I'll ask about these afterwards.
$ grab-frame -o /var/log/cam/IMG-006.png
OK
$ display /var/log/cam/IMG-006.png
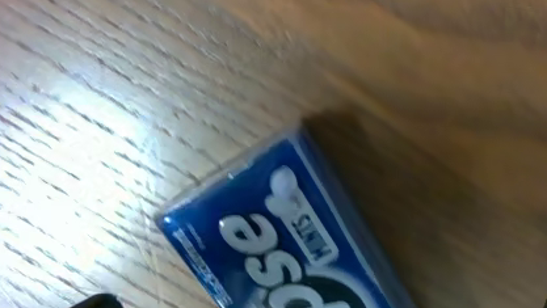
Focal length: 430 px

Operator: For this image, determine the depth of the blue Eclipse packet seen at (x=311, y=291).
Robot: About 9.4cm.
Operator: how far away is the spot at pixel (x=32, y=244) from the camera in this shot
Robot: About 12.8cm.
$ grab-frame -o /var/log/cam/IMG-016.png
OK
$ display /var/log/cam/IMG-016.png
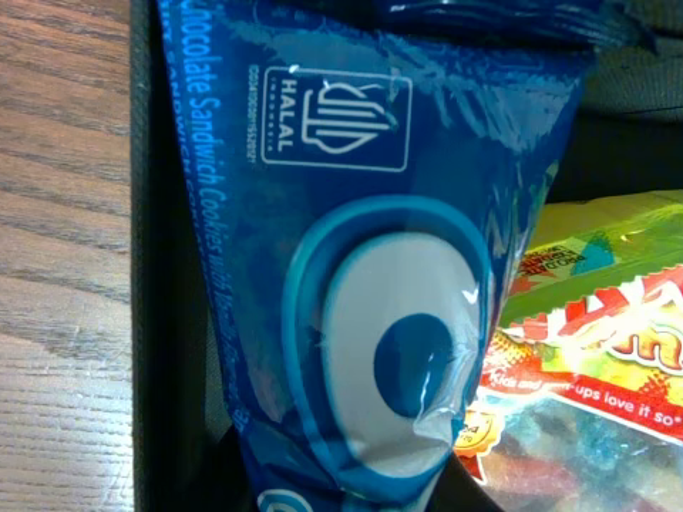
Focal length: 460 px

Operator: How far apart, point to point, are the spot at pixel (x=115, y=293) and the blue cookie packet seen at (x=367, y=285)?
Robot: About 10.7cm.
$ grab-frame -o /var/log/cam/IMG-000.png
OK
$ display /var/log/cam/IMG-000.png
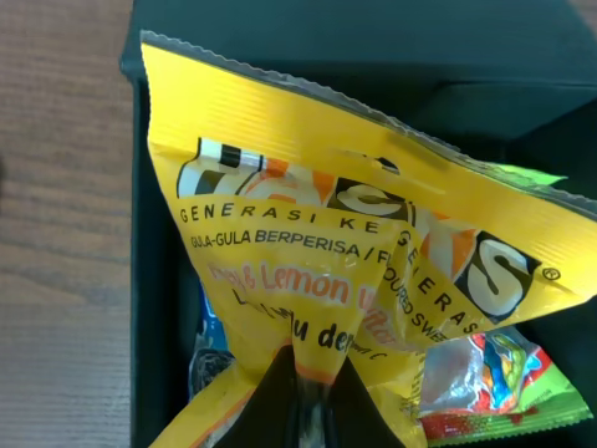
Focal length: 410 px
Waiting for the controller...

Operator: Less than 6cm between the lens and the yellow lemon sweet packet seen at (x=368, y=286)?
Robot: No.
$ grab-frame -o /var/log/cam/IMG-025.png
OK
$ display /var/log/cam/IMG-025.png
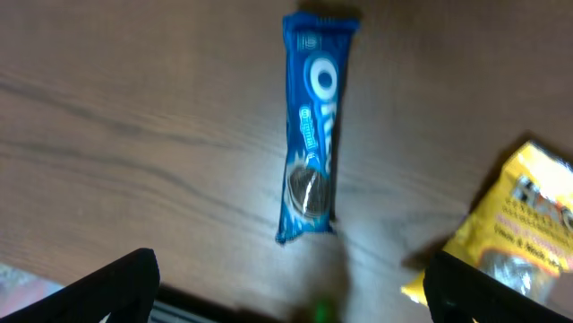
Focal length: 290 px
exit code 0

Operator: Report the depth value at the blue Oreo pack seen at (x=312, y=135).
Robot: About 22.0cm.
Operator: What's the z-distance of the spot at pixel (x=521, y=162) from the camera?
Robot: About 22.0cm.
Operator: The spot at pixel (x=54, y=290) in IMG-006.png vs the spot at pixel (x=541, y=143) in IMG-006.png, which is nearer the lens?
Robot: The spot at pixel (x=541, y=143) in IMG-006.png.
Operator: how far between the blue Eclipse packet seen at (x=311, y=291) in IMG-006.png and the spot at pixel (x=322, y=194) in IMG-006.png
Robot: About 2.2cm.
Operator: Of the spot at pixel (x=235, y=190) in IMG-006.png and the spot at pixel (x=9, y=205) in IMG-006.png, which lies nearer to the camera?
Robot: The spot at pixel (x=235, y=190) in IMG-006.png.
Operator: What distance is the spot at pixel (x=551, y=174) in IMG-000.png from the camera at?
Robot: About 19.0cm.
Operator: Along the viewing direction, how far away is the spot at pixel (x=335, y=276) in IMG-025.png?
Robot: About 30.3cm.
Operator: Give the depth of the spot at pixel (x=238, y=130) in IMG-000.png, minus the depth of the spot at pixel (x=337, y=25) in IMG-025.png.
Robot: -10.6cm.
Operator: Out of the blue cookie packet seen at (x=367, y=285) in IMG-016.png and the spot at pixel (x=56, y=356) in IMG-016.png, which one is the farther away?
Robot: The spot at pixel (x=56, y=356) in IMG-016.png.
